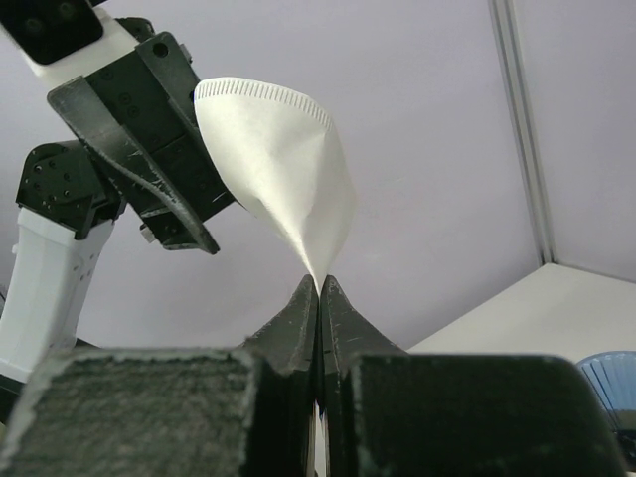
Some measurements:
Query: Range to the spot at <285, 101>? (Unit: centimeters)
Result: 15cm.
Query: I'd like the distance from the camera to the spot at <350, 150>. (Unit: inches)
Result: 29in.
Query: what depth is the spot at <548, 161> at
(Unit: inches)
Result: 33in.
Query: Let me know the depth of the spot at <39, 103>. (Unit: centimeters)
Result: 56cm.
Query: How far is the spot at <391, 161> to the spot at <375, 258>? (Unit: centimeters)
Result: 20cm.
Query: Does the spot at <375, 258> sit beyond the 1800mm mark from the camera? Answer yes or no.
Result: No.
